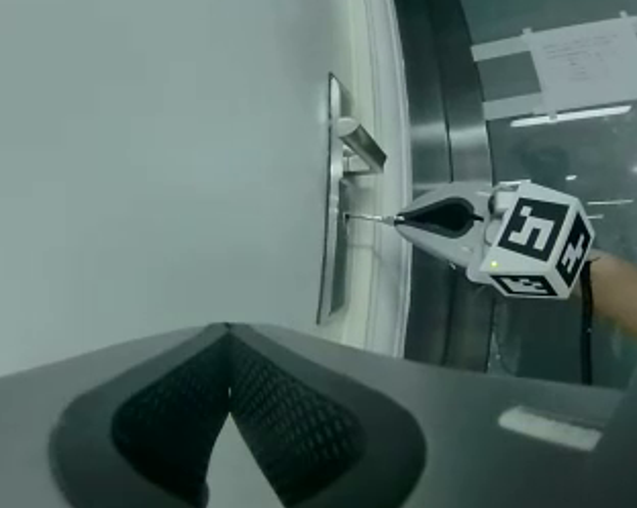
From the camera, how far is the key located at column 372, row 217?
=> The distance from the camera to the key located at column 372, row 217 is 0.446 m.
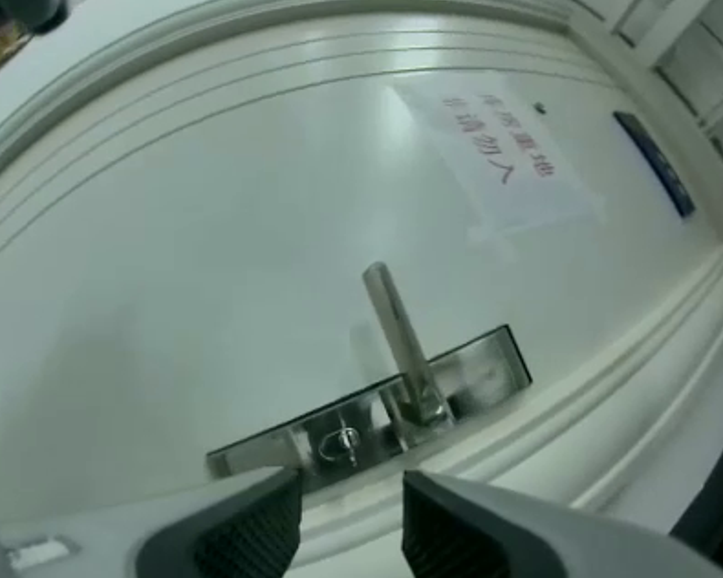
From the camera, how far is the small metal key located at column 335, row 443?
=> The distance from the camera to the small metal key located at column 335, row 443 is 0.220 m.
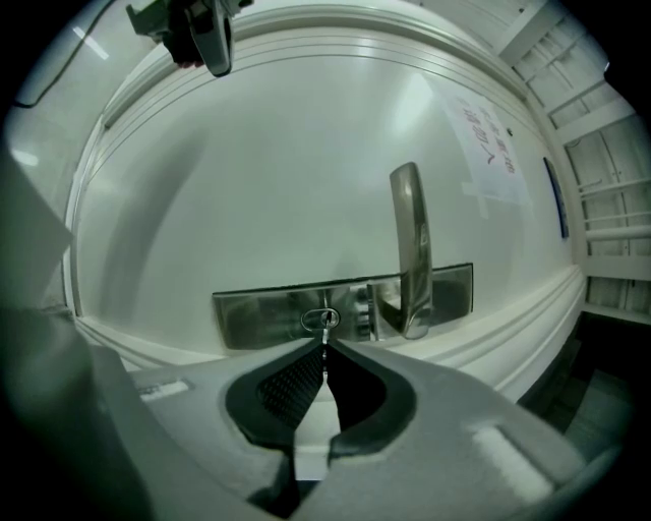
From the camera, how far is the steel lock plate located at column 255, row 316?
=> The distance from the camera to the steel lock plate located at column 255, row 316 is 0.157 m.
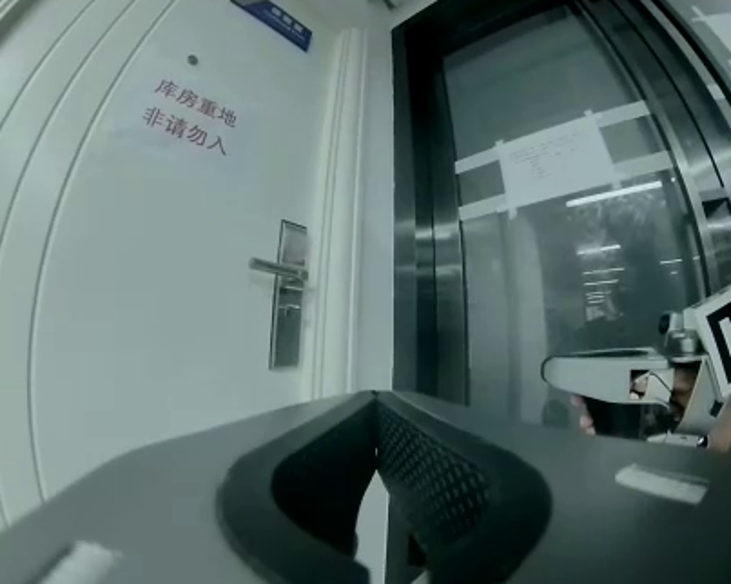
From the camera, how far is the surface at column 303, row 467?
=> The distance from the camera to the surface at column 303, row 467 is 0.074 m.
